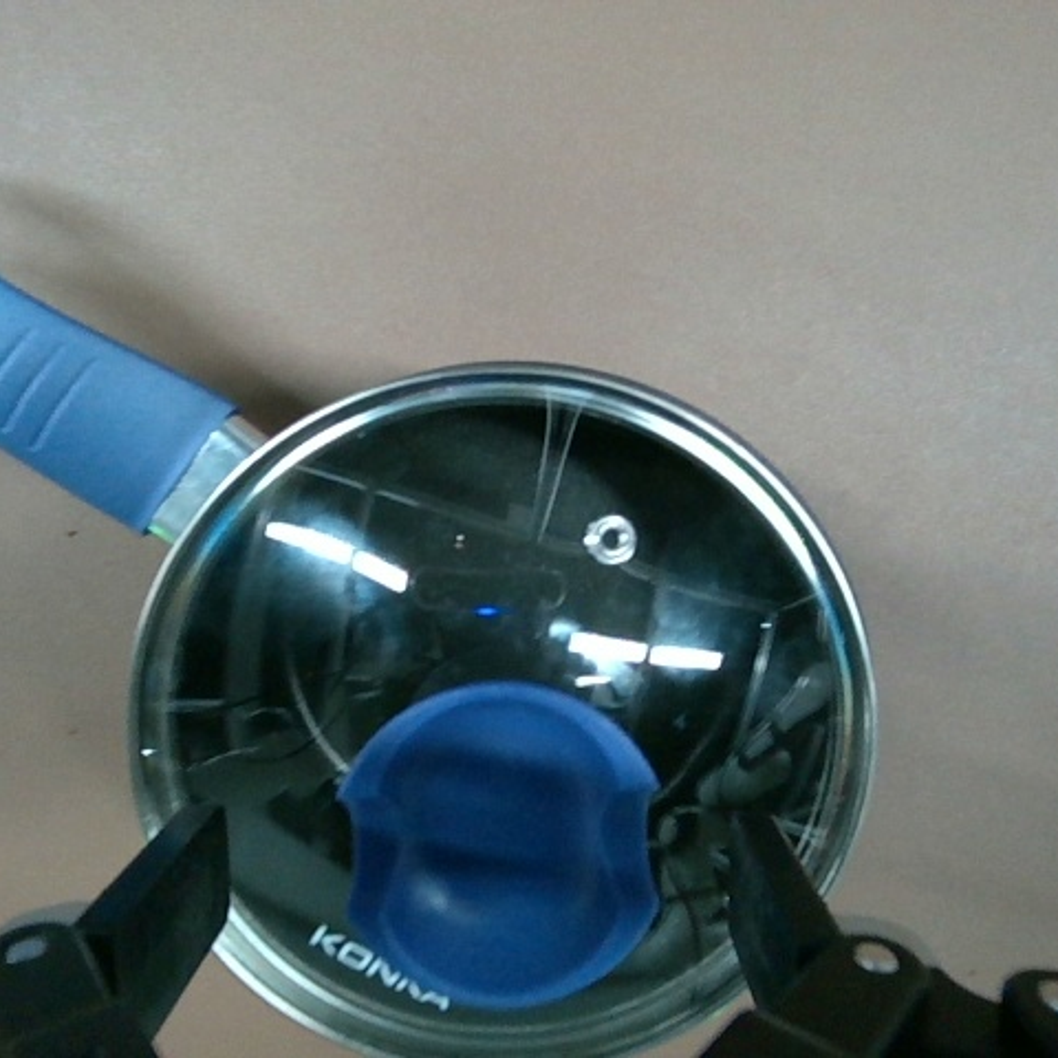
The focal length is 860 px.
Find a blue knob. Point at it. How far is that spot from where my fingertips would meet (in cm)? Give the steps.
Where the fingertips would meet: at (480, 861), depth: about 16.4 cm
Blue knob: at (497, 836), depth: about 15.3 cm
Ahead = object depth - fingertip depth = 15.3 - 16.4 = -1.1 cm
Right of the fingertips: about 0.4 cm
Down from the fingertips: about -0.9 cm
Distance = sqrt(ahead^2 + right^2 + down^2) = sqrt((-1.1)^2 + 0.4^2 + (-0.9)^2) = 1.5 cm
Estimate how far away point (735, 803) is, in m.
0.194
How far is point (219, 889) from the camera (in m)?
0.147
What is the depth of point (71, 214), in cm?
25.8
